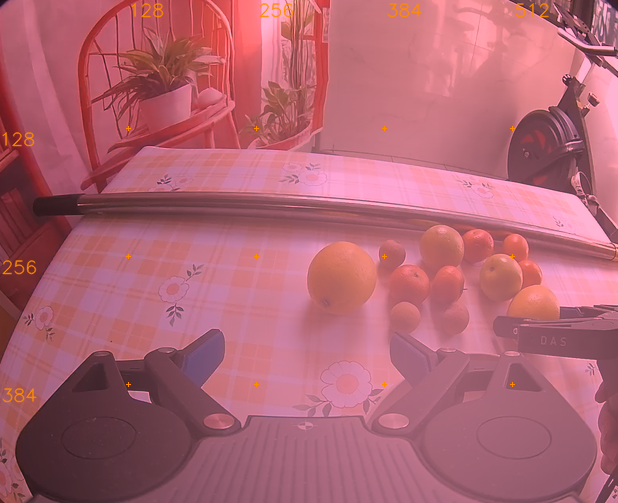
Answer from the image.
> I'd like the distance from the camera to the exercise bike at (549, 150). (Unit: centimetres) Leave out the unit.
86.1
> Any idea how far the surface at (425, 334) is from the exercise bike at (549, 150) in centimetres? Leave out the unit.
118.6
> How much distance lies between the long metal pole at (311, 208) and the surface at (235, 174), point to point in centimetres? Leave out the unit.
14.8
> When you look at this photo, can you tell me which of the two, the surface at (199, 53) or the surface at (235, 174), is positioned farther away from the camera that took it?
surface at (199, 53)
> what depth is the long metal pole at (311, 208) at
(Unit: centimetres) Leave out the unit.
31.6
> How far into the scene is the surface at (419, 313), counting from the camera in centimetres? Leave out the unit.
23.1
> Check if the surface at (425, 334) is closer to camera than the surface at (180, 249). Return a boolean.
True
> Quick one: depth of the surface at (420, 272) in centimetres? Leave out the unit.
24.8
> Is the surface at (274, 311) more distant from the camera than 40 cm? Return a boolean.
False
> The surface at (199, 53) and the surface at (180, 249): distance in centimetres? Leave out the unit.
53.8
